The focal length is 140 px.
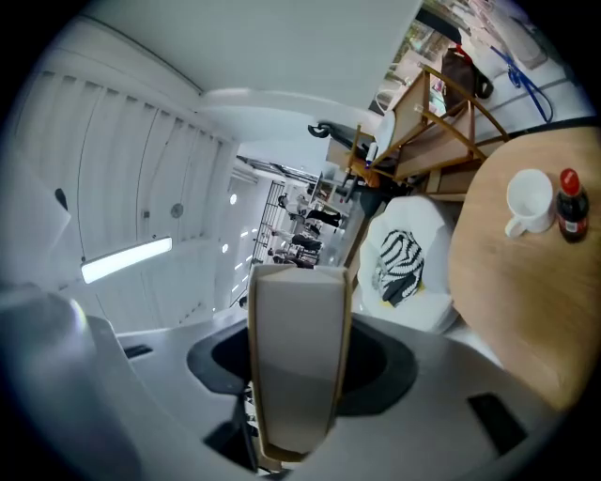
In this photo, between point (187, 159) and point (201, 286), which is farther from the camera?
point (201, 286)

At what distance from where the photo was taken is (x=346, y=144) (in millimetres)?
921

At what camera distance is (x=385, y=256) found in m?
0.953

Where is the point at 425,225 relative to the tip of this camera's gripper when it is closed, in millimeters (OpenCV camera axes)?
(605, -129, 455)

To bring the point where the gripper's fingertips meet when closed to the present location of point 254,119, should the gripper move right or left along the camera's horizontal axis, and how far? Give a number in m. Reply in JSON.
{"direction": "left", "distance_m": 0.541}

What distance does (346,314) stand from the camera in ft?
0.233

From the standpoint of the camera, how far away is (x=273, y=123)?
51.19 inches

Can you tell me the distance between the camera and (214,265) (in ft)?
8.976

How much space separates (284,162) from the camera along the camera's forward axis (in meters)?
2.995

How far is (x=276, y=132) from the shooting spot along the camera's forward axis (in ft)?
5.032

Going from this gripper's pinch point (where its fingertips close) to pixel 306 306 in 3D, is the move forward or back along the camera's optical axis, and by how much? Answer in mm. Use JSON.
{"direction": "back", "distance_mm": 35}

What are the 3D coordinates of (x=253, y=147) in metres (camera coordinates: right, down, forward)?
(-0.980, -1.843, 2.411)

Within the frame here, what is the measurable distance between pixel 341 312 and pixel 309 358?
0.035 meters

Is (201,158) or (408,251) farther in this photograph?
(201,158)

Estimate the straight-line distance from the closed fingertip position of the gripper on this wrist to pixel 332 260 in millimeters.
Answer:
2638

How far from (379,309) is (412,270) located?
0.375m

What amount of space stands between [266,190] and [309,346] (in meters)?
7.365

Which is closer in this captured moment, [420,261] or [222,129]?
[420,261]

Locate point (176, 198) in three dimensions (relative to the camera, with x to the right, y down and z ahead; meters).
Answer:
(-1.912, -0.647, 1.669)

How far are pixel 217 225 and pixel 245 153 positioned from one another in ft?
6.190

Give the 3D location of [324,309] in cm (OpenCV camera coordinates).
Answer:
(1.2, 3.6, 7.1)

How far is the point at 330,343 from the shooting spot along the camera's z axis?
0.231 feet

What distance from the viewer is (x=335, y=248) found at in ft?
8.917

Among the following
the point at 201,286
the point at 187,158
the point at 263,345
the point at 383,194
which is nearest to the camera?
the point at 263,345

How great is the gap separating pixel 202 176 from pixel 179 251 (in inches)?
52.15

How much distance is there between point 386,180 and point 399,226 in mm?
466

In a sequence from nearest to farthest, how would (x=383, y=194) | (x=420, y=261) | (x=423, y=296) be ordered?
(x=423, y=296) → (x=420, y=261) → (x=383, y=194)
